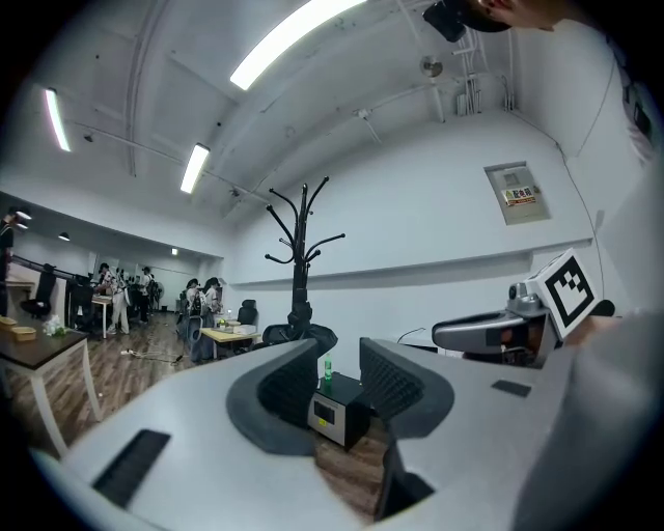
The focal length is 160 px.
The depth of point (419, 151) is 4 ft.
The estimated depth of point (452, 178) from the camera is 4 ft.
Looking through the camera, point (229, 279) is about 11 ft away.
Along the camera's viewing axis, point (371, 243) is 5 ft out.
